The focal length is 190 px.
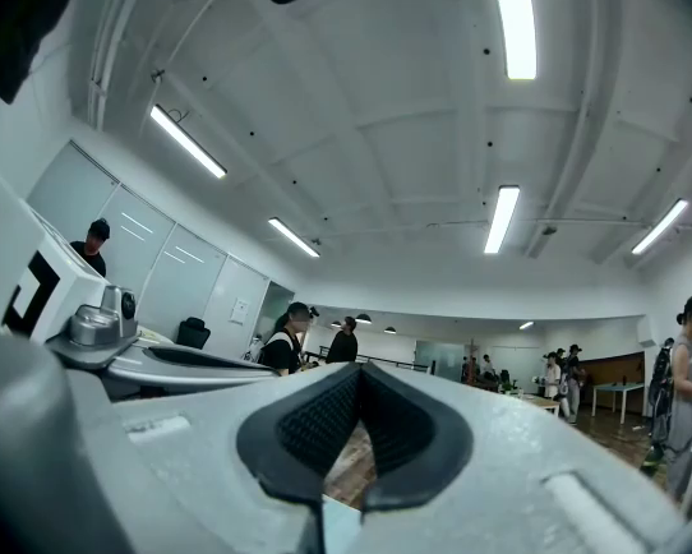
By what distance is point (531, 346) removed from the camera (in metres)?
4.374

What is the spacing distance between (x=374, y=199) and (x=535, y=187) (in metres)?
2.423

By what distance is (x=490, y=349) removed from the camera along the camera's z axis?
506.2 centimetres

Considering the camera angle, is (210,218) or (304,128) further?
(210,218)

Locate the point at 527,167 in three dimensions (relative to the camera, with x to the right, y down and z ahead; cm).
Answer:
(222.3, -133.1, 156.6)

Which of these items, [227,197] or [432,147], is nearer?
[432,147]

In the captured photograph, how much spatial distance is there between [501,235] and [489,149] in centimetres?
103.8

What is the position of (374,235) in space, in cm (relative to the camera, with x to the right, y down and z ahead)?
(60.1, -87.5, 396.3)

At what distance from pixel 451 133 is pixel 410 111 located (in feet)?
1.741

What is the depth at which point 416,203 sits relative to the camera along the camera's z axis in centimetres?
284.2

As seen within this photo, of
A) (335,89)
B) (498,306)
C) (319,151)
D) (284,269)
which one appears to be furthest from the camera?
(284,269)

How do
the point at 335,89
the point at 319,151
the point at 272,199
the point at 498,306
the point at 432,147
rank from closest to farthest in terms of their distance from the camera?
the point at 335,89
the point at 432,147
the point at 319,151
the point at 498,306
the point at 272,199

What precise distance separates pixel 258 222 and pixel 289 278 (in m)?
1.468

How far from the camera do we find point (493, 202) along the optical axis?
2261 mm

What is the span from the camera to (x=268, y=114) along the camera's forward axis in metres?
1.957

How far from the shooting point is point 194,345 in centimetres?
246.4

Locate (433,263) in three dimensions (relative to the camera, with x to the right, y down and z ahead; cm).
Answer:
(178.4, -26.3, 369.2)

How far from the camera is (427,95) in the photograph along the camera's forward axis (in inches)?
53.97

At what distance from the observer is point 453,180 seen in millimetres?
2226

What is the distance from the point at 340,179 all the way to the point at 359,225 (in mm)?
1153

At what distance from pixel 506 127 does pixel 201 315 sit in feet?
16.163

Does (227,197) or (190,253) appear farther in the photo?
(227,197)

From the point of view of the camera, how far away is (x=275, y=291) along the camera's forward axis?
4.283 meters
